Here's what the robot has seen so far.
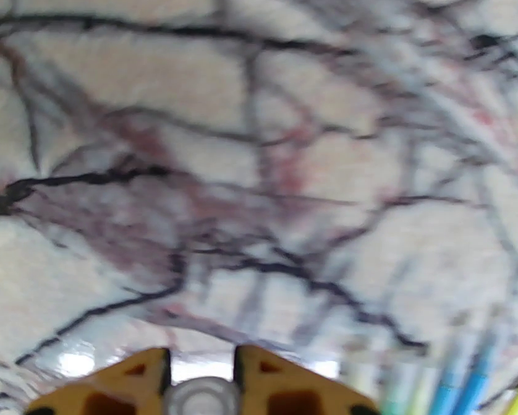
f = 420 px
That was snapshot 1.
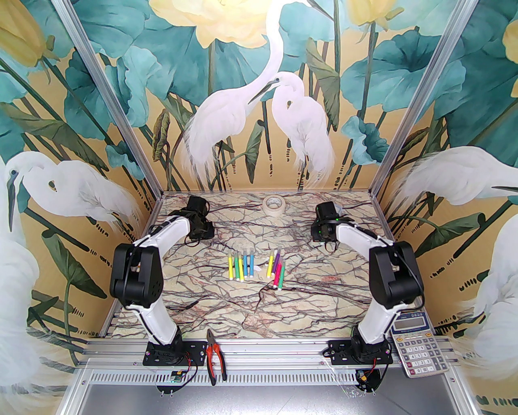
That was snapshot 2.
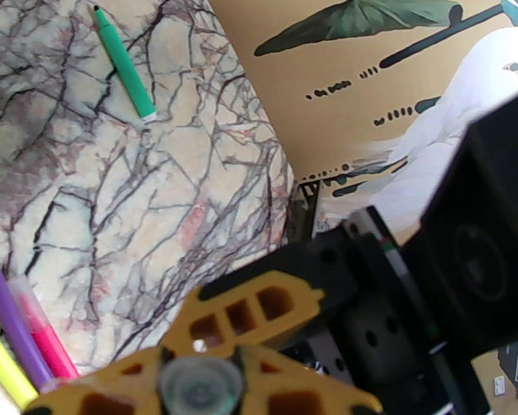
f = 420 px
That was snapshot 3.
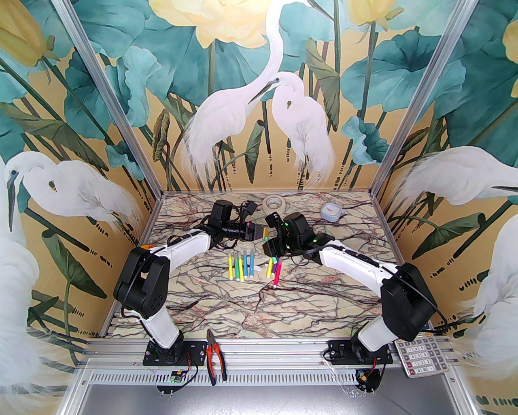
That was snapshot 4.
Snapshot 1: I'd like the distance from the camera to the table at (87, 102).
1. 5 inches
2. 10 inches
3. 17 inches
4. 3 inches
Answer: 1. 5 inches
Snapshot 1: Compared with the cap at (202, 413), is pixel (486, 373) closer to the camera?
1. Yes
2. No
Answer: 2. No
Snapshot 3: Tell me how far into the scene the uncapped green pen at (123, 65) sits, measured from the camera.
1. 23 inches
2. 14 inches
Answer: 2. 14 inches
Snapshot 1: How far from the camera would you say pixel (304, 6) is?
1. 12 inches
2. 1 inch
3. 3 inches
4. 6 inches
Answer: 4. 6 inches
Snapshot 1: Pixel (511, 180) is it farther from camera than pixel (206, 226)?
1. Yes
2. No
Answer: 1. Yes
